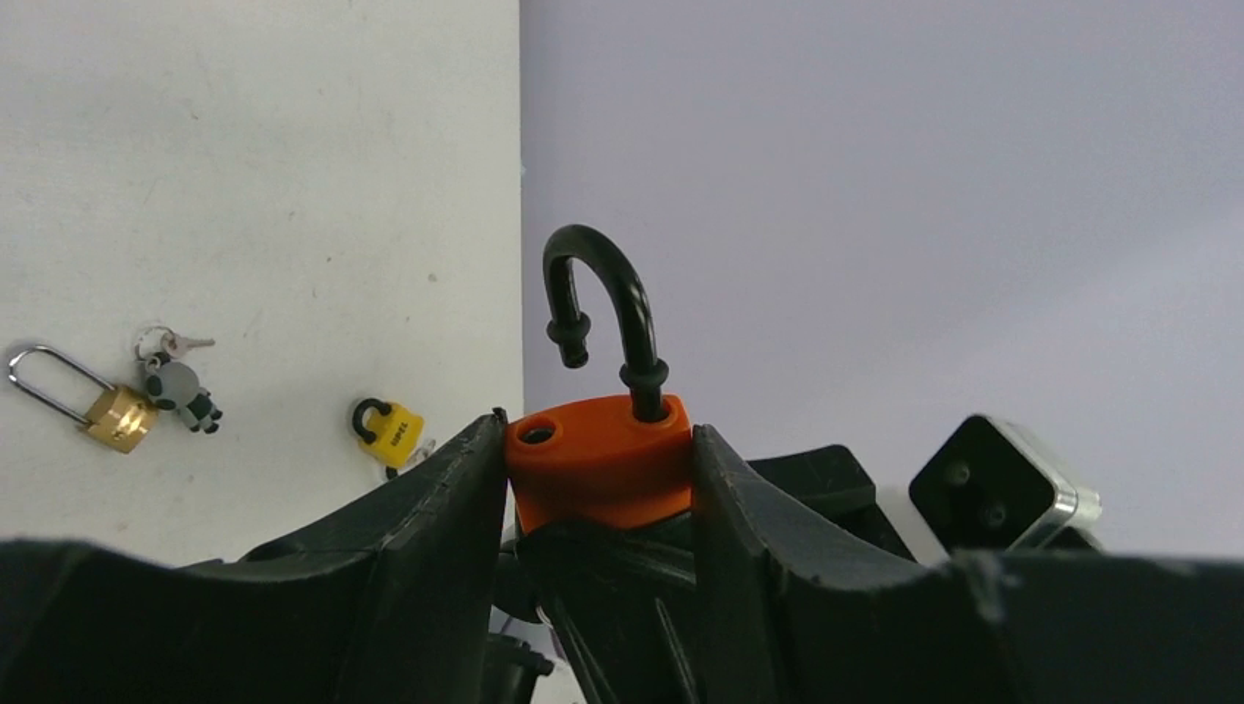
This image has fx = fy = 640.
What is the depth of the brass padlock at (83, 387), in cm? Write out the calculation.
Real size: about 2.5 cm
Opposite edges: (68, 417), (92, 371)
Size in the image = sqrt((92 - 68)^2 + (417 - 371)^2) = 52 px
Distance from the camera = focal length * real size / size in the image = 640 * 2.5 / 52 = 30.8 cm
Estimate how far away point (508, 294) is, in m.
0.746
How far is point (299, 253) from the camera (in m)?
0.454
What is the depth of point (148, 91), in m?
0.346
